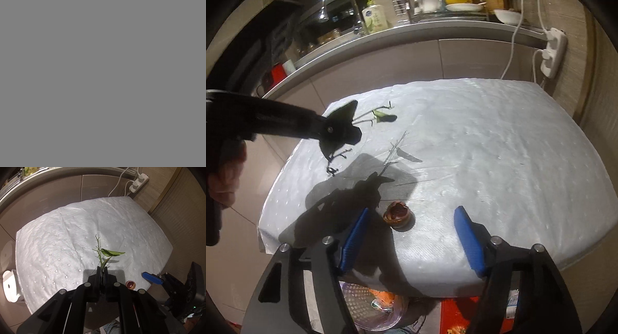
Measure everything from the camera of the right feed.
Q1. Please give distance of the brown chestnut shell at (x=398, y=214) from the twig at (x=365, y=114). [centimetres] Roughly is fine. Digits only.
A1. 22

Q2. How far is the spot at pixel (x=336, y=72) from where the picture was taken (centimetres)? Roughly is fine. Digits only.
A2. 40

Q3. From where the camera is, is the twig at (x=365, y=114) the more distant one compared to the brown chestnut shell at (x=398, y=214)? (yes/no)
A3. Yes.

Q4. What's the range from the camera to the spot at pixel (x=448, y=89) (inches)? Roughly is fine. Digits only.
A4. 11

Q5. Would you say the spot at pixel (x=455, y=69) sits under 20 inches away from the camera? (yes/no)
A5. Yes.

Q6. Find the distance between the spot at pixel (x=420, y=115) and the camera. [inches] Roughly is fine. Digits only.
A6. 10

